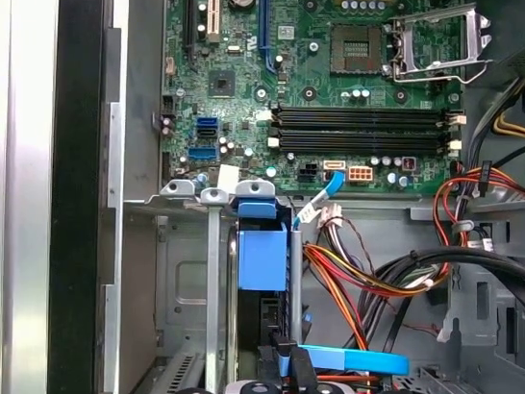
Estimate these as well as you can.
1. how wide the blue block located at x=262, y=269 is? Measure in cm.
2.1 cm.
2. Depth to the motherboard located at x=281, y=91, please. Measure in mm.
313 mm.
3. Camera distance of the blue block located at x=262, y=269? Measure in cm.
16.8 cm.
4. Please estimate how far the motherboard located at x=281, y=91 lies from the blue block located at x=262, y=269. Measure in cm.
19.4 cm.
